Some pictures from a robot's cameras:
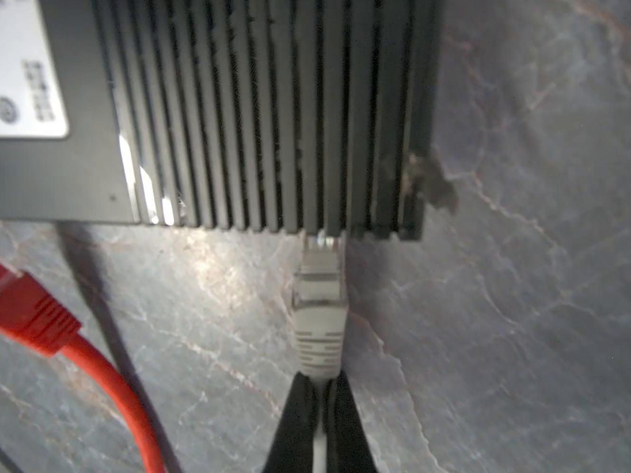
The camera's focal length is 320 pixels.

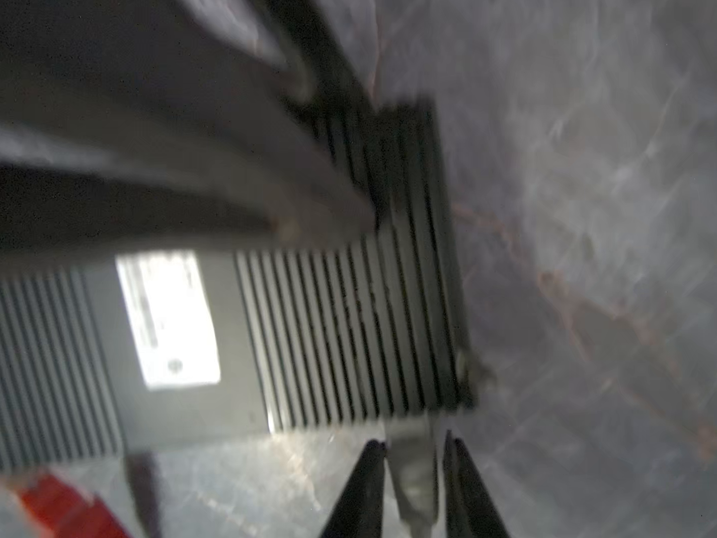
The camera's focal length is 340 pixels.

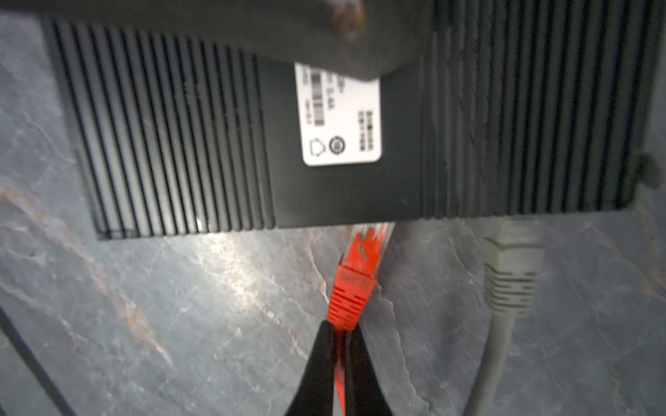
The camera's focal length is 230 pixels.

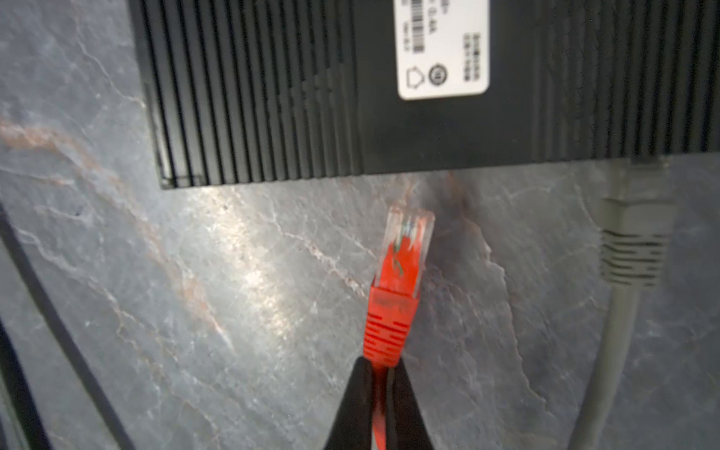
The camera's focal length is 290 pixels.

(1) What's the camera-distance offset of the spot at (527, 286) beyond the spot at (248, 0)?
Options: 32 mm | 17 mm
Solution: 32 mm
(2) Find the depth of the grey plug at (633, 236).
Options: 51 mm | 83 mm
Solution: 83 mm
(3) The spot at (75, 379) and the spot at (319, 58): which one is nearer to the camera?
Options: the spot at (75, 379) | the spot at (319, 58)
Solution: the spot at (319, 58)
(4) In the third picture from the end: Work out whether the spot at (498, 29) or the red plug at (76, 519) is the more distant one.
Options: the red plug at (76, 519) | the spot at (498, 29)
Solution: the red plug at (76, 519)
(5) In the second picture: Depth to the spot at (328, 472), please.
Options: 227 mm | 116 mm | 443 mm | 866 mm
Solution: 116 mm
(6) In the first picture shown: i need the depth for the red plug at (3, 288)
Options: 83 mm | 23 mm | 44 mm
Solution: 83 mm
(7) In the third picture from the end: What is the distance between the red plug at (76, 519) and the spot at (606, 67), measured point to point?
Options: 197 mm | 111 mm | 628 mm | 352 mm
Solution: 197 mm
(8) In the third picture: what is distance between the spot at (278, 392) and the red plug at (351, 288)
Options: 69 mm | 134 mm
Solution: 69 mm
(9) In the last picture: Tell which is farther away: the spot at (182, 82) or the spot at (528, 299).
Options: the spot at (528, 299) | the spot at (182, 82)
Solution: the spot at (528, 299)
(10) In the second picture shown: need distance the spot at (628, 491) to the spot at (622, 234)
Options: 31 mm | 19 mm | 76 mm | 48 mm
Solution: 76 mm
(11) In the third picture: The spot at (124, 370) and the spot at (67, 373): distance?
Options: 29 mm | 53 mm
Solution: 29 mm
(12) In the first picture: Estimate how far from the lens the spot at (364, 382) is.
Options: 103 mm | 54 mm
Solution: 103 mm
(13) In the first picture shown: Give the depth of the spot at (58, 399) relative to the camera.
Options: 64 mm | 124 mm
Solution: 124 mm
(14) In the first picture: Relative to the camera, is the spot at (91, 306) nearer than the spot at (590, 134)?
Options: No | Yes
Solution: No
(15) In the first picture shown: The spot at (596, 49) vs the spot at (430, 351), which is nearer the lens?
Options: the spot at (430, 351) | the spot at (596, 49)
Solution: the spot at (596, 49)
